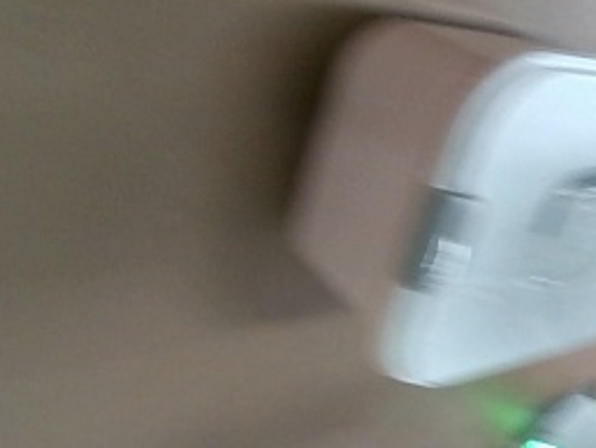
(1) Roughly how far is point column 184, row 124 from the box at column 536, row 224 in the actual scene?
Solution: Around 9.3 in.
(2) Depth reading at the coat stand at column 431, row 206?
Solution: Can't see any coat stand.
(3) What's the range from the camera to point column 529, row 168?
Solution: Around 21.8 in.
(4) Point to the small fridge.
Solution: No small fridge in view.
